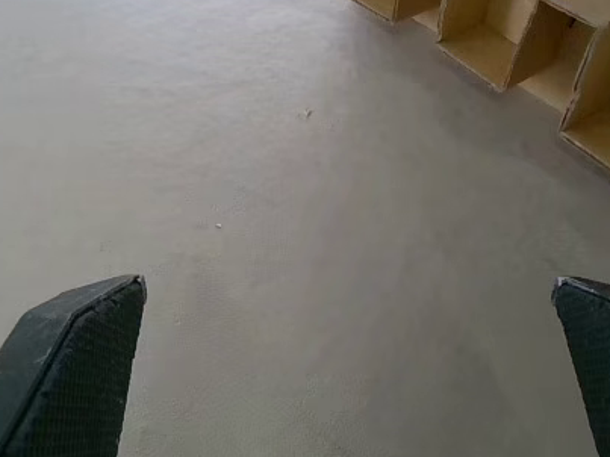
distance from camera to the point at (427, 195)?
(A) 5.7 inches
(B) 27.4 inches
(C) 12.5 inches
A
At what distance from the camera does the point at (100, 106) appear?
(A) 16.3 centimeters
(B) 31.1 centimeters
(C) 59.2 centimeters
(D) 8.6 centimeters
A
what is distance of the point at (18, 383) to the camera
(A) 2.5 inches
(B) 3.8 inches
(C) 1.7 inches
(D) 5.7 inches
A
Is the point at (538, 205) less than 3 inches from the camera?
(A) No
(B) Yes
A
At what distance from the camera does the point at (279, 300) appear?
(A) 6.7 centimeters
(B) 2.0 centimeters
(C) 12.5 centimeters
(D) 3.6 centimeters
C
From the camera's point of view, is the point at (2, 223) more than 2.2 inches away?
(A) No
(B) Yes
B
